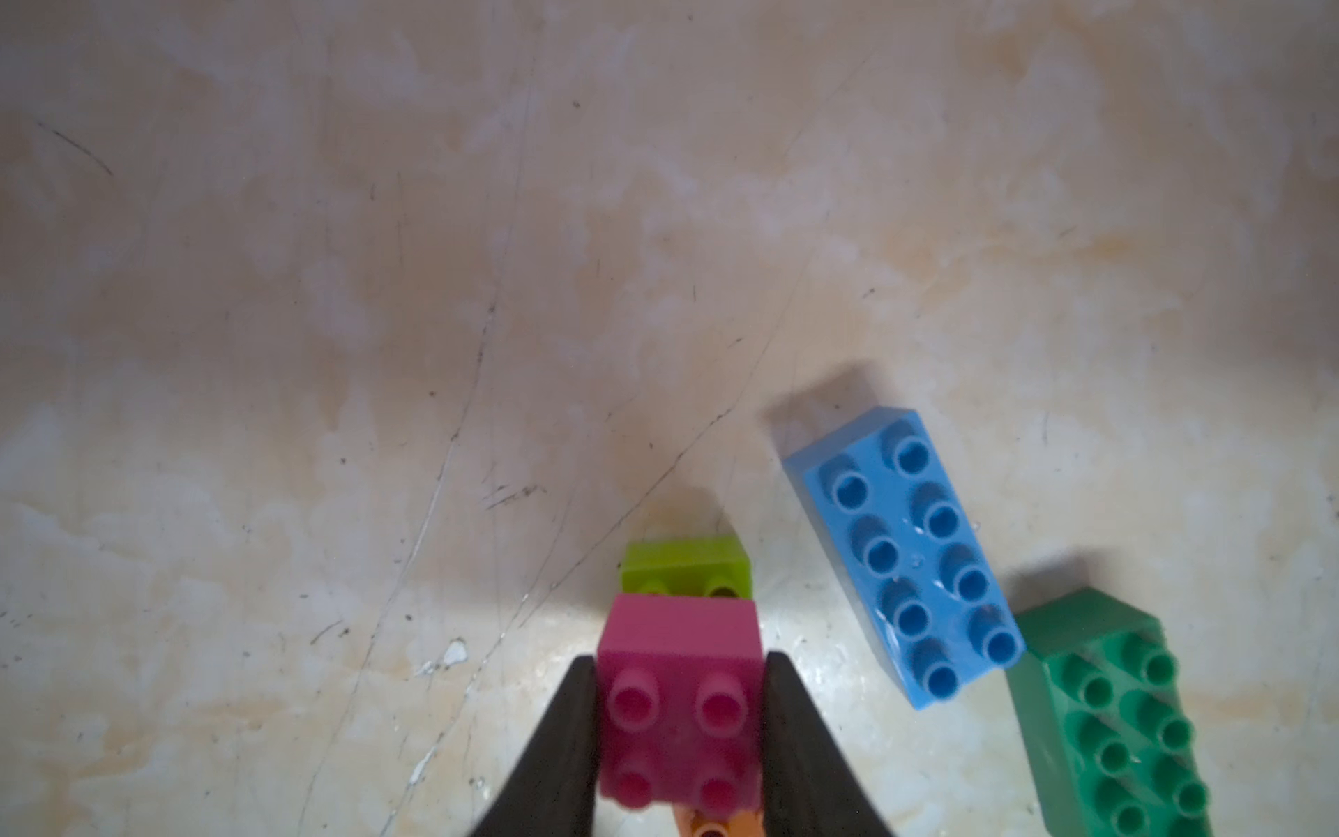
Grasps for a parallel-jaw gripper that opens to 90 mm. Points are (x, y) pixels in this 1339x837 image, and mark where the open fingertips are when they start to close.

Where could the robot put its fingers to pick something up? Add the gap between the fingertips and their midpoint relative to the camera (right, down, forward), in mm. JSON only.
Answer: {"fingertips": [[799, 594], [976, 493]], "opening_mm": 55, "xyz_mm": [57, 33, 128]}

